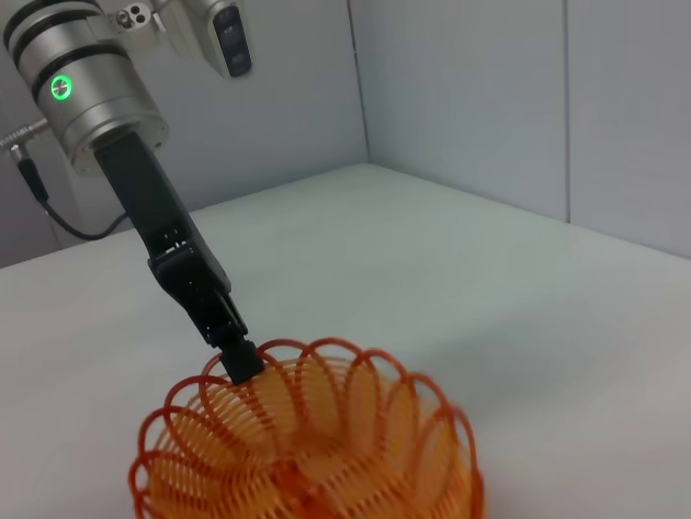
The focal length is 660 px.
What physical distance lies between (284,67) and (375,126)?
0.143 m

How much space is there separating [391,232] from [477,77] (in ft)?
0.585

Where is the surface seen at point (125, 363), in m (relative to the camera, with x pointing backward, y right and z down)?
(-0.536, -0.176, 0.083)

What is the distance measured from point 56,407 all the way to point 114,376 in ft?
0.151

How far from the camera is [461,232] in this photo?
66.0 centimetres

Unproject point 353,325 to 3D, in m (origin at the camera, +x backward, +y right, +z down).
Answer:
(-0.514, 0.006, 0.051)

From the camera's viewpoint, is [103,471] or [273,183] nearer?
[103,471]

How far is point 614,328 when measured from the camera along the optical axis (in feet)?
1.460

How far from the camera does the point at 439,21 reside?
70.1 centimetres

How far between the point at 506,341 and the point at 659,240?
0.182 m

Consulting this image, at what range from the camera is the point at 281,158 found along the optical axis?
0.909 m

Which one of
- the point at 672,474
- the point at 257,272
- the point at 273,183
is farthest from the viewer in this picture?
the point at 273,183

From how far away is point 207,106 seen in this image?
2.780 ft

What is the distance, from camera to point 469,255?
59.7 centimetres

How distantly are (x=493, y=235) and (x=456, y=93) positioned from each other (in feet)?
0.571

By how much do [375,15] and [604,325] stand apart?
0.518 meters

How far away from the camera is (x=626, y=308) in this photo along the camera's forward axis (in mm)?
465

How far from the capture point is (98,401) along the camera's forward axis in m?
0.490

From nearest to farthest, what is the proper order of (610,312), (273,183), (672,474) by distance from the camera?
1. (672,474)
2. (610,312)
3. (273,183)

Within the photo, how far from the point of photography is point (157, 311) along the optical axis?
620 millimetres

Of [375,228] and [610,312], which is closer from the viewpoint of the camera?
[610,312]

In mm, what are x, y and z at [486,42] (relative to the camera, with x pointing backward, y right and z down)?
(-645, 136, -210)

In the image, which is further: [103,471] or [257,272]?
[257,272]
